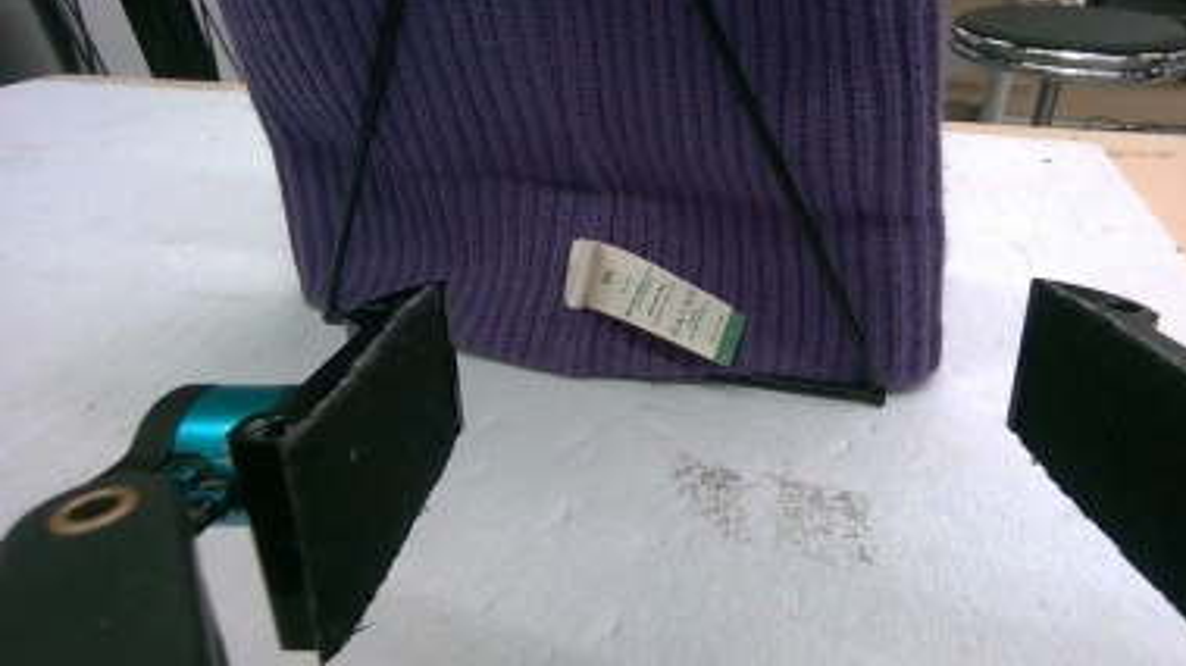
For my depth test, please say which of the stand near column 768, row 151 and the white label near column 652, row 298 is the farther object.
white label
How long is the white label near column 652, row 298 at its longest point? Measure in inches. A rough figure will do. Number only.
2
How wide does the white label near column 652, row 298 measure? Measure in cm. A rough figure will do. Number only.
2
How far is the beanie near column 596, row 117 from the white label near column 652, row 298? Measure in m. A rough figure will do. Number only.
0.05
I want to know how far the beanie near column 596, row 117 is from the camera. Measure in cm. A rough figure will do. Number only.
19
